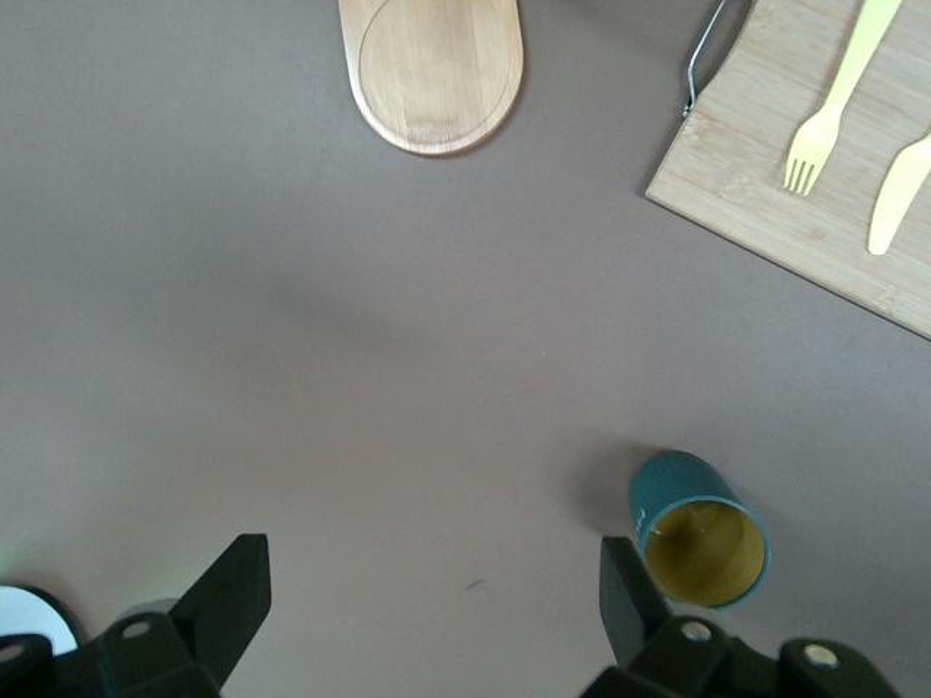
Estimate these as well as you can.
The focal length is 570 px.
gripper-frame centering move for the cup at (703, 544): Right: 19.0 cm / down: 10.8 cm.
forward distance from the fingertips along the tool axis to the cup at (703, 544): 26.2 cm.
